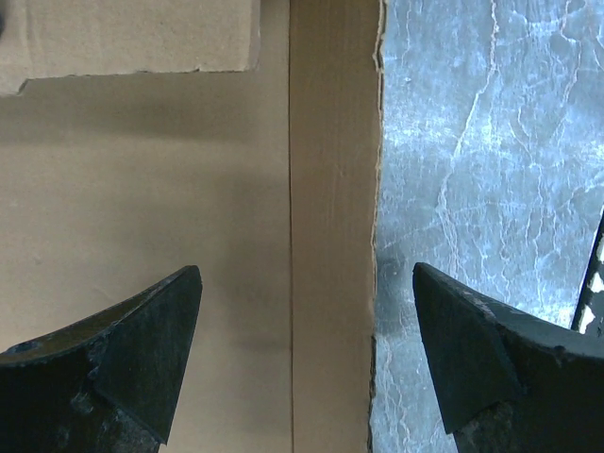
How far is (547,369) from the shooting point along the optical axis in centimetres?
6.4

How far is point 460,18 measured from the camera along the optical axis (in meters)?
0.15

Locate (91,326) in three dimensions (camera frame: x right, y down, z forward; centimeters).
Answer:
(-5.3, 2.4, 8.8)

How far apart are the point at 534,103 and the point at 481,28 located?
0.04 m

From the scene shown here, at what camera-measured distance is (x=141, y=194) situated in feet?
0.49

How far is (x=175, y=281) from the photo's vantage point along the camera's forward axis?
12.4 centimetres

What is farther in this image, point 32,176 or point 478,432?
point 32,176

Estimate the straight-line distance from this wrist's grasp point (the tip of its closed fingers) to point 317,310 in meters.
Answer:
0.02

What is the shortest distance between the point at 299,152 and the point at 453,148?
6.5 centimetres

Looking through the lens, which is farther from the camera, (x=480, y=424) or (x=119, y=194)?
(x=119, y=194)

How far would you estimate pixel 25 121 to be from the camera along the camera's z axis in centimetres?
14.5

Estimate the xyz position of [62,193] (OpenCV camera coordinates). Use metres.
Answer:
(-0.101, -0.013, 0.150)

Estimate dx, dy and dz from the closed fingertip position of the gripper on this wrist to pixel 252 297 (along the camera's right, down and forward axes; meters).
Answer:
(-0.022, 0.012, 0.010)

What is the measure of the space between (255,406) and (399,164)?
4.94 inches

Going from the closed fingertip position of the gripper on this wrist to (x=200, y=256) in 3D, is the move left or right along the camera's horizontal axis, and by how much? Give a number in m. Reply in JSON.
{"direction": "left", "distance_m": 0.043}

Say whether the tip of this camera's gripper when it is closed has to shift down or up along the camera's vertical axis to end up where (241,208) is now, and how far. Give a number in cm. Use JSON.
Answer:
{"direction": "up", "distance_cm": 2.7}

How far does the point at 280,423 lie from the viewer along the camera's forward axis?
16.9 cm

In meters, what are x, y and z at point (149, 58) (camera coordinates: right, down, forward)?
(-0.034, -0.036, 0.078)

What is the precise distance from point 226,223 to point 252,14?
0.302ft

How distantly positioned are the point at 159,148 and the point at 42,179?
0.163 ft

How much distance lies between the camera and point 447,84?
150 millimetres

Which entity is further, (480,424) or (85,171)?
(85,171)

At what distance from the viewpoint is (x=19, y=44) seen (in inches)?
3.26

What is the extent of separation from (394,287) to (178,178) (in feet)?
0.34

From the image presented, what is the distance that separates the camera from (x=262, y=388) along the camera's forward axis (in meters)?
0.17
